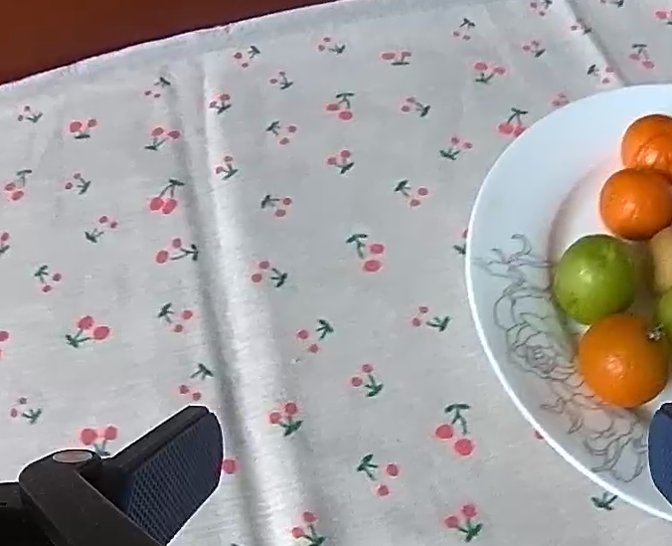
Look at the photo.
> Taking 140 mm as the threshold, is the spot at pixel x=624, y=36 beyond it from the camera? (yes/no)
yes
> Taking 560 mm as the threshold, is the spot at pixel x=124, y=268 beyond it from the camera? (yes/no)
no
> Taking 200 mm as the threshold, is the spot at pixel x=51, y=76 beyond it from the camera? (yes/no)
yes
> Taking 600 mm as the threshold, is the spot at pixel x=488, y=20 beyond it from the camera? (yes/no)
no
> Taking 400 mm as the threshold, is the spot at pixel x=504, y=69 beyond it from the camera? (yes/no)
no
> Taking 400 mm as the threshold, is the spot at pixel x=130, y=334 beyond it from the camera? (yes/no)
no
